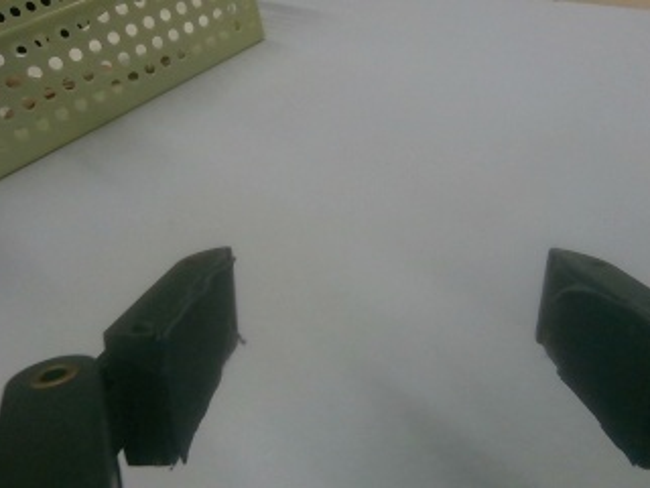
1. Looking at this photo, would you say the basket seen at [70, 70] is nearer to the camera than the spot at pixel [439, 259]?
no
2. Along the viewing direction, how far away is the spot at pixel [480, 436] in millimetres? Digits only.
142
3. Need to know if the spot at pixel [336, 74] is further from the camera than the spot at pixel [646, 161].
yes
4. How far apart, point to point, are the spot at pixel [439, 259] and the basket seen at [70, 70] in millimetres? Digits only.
300
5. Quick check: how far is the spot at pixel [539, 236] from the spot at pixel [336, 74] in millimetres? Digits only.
219
